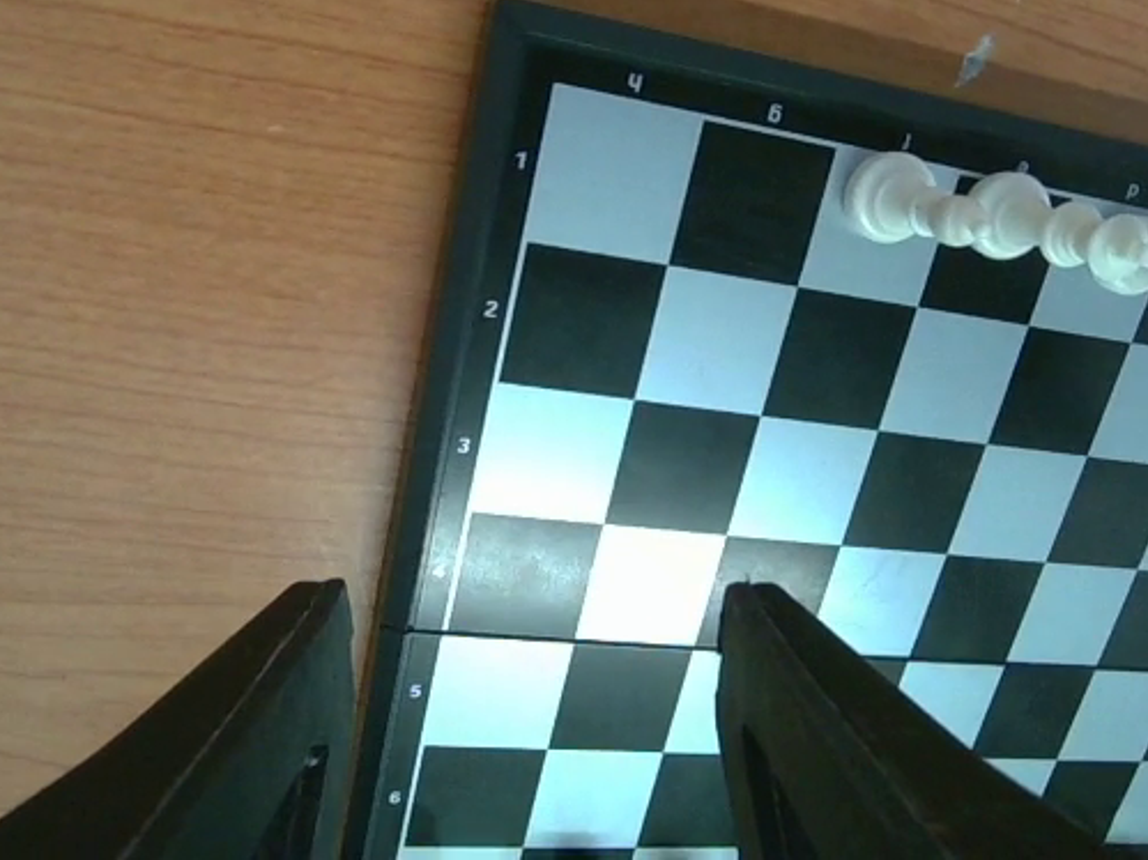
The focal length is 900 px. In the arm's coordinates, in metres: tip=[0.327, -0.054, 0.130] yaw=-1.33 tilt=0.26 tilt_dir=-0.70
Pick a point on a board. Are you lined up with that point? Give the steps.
Board: at (1004, 467)
Spot straight below the gripper: (437, 345)
Gap right in the picture ≈ 0.142 m
Gap up in the picture ≈ -0.042 m
Picture right, in the arm's axes = (cos(yaw), sin(yaw)) = (cos(-1.33), sin(-1.33)) = (0.238, -0.971)
Picture up, in the arm's axes = (-sin(yaw), cos(yaw)) = (0.971, 0.238)
Move = gap right × picture right + gap up × picture up = 0.142 × (0.238, -0.971) + (-0.042) × (0.971, 0.238) = (-0.007, -0.148) m
New position = tip + move = (0.327, -0.054) + (-0.007, -0.148) = (0.320, -0.202) m
Length of the move = √((-0.007)² + (-0.148)²) = 0.148 m
Lined up (within 0.02 m)? 0.148 ≥ 0.02, so no
